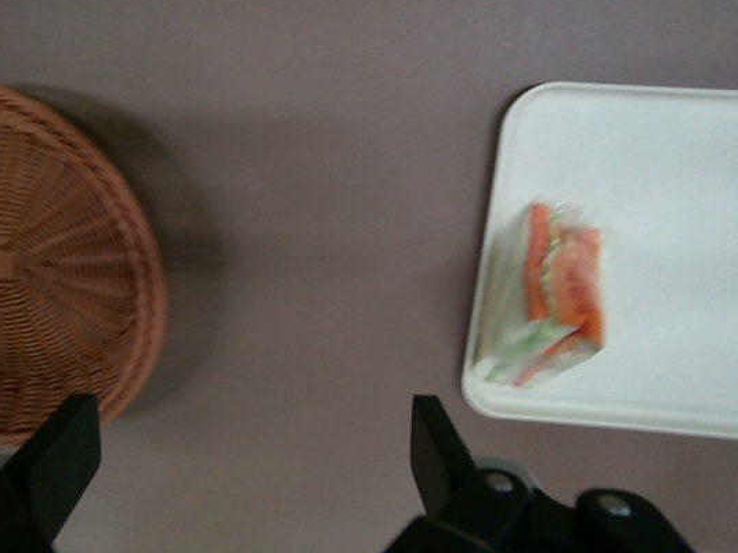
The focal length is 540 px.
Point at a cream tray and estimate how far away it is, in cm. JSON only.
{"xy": [669, 167], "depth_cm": 37.7}
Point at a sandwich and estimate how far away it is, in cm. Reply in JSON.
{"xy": [545, 299], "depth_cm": 35.5}
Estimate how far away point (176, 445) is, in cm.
48.6
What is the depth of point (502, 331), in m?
0.412
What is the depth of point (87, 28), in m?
0.388
